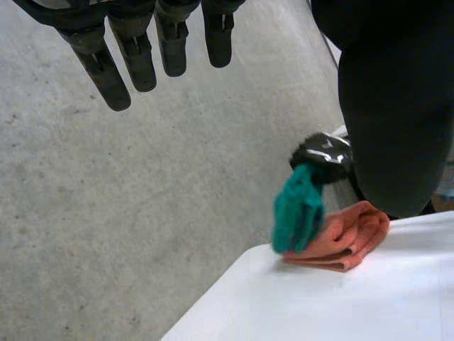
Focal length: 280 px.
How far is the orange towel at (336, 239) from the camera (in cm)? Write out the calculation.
Real size ≈ 9.8 cm
Edge pixels: (323, 225), (358, 263)
Size in pixels = √((358 - 323)² + (263 - 225)²) = 52 px
Depth = focal length · real size / size in pixels = 280 · 9.8 / 52 = 52.8 cm
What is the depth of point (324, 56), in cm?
231.6
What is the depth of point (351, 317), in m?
0.426
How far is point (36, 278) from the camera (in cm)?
50.9
